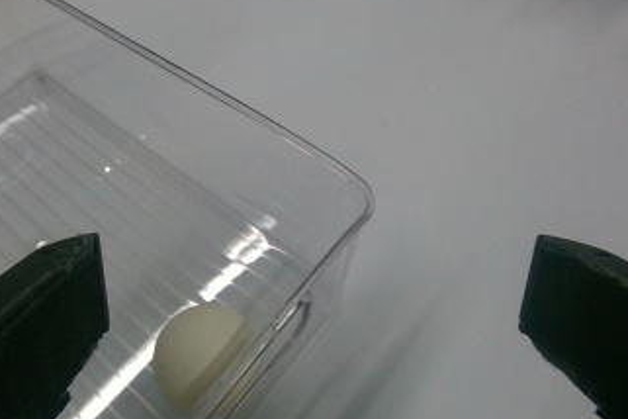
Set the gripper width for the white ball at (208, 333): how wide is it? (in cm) 4.0 centimeters wide.
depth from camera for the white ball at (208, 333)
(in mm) Somewhere near 162 millimeters.
